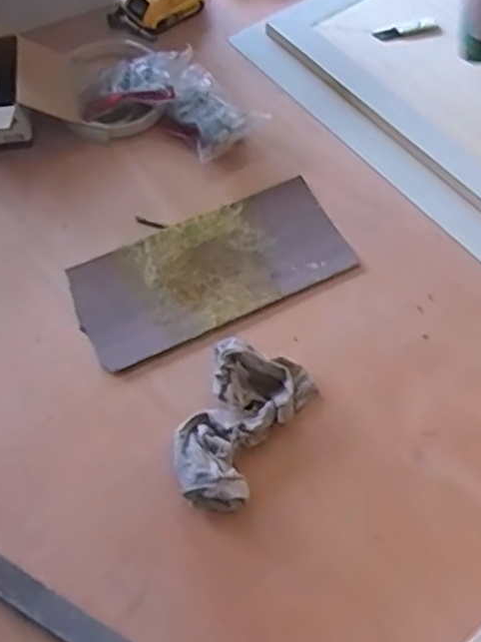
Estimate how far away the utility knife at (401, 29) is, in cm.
98.5
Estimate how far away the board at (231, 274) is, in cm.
78.2
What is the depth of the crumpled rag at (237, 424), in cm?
66.4
